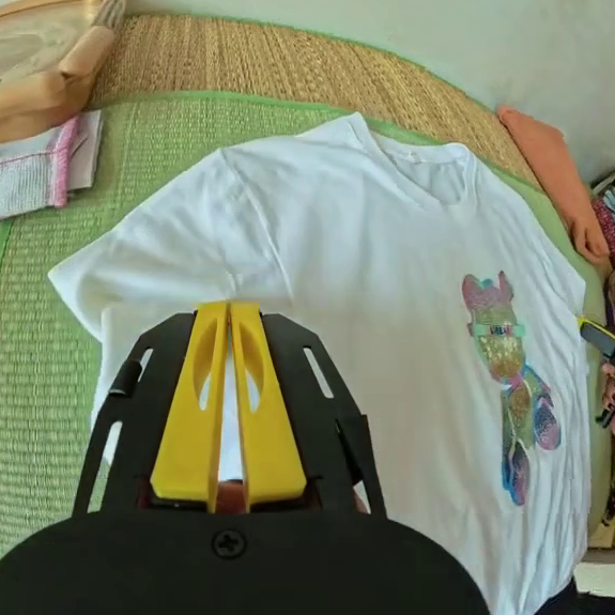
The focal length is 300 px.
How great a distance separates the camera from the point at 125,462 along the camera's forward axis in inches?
2.16

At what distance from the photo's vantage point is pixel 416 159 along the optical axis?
0.373 meters

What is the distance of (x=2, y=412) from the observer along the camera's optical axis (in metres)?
0.123

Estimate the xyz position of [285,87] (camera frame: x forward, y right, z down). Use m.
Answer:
(0.337, -0.013, -0.288)

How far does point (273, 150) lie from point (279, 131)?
43mm

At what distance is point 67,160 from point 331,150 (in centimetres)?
25.7

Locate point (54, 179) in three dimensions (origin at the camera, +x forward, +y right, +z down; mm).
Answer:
(166, -191, -106)

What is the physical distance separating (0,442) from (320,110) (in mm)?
461

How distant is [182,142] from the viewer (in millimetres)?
247

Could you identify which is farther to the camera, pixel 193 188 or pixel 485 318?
pixel 485 318

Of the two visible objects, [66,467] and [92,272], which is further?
[92,272]

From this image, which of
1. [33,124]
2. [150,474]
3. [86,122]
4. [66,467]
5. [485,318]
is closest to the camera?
[150,474]

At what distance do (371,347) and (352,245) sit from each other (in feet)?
0.304

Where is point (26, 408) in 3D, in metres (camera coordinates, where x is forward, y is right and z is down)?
(0.133, -0.182, 0.068)

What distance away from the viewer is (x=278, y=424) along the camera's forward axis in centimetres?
7.5

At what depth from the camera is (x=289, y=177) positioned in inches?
10.79

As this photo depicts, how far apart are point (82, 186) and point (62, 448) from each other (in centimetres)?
20.3

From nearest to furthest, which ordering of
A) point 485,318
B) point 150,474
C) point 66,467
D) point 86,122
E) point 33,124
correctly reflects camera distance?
point 150,474 < point 66,467 < point 33,124 < point 86,122 < point 485,318

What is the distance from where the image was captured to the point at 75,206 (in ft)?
0.618

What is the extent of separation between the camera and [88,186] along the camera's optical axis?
18.7 centimetres

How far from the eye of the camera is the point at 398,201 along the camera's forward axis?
32.4 cm

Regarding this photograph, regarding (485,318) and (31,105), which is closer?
(31,105)

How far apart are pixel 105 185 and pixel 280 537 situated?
0.272 metres
